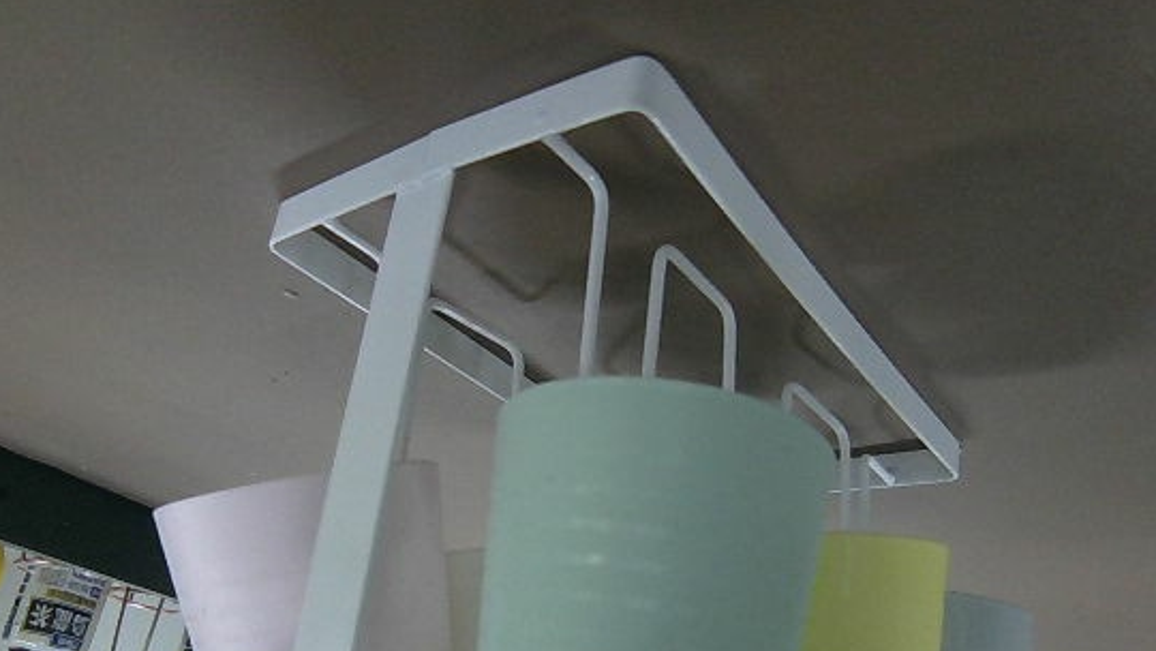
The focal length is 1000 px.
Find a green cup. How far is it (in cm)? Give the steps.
Location: (658, 504)
Edge pixels: (483, 590), (800, 643)
Size in pixels = sqrt((800 - 483)^2 + (643 - 590)^2) = 321 px
True size: about 6.2 cm
Depth = focal length * true size / size in pixels = 1000 * 6.2 / 321 = 19.3 cm
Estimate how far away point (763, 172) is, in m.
0.248
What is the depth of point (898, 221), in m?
0.258
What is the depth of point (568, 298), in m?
0.319
